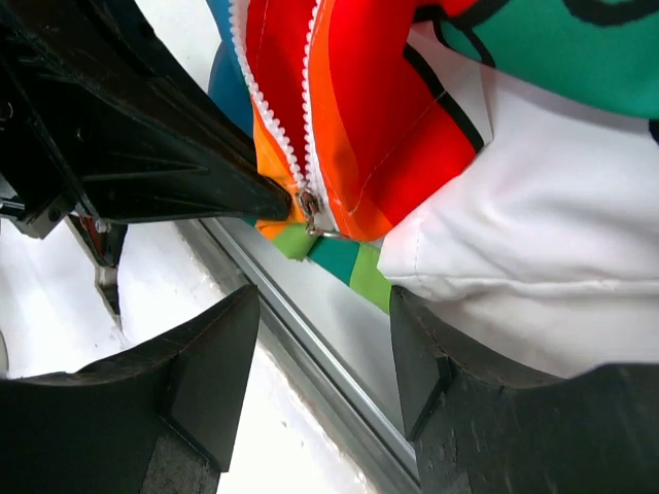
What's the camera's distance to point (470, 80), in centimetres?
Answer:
Approximately 11.7 centimetres.
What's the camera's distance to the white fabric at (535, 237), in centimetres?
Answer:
Approximately 10.4 centimetres.
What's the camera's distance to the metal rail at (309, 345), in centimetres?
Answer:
Approximately 19.9 centimetres.
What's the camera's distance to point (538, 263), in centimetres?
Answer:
Approximately 10.4 centimetres.
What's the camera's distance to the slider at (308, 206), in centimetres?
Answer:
Approximately 15.3 centimetres.
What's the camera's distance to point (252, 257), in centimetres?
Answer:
Approximately 22.1 centimetres.
